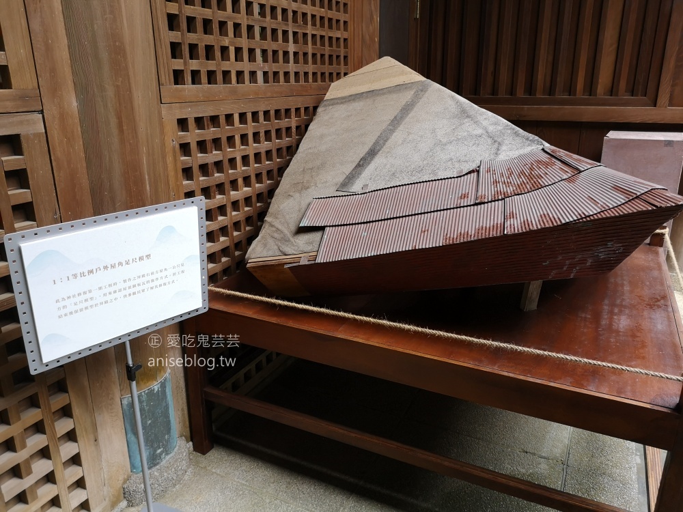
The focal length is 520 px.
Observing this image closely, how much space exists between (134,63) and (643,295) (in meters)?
2.01

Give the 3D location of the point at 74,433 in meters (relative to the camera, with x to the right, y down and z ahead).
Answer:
(-0.86, 0.57, 1.67)

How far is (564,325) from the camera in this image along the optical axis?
70.1 inches

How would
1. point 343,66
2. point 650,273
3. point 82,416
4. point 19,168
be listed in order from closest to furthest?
point 19,168 → point 82,416 → point 650,273 → point 343,66

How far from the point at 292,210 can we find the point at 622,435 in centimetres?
130

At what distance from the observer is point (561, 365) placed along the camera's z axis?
150cm

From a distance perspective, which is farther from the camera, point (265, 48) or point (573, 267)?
point (265, 48)

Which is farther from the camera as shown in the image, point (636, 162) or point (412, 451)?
point (636, 162)

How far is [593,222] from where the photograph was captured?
134cm

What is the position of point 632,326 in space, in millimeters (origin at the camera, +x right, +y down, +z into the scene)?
(981, 239, 1751)

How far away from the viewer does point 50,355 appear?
1267 millimetres

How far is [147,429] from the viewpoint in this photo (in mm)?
1881

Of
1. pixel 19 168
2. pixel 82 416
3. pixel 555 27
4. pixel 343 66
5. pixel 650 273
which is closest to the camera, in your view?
pixel 19 168

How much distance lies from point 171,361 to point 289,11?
161cm

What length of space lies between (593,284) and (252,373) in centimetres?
162

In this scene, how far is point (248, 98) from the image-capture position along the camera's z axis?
7.13 feet

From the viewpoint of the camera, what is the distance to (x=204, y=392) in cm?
211

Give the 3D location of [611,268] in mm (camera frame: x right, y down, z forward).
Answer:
(778, 36, 1495)

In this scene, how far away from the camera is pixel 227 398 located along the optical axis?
2.08 meters

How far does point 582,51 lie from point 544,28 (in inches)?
12.1

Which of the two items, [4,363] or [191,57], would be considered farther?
[191,57]

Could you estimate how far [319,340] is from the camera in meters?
1.75

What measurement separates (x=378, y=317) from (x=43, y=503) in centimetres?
122
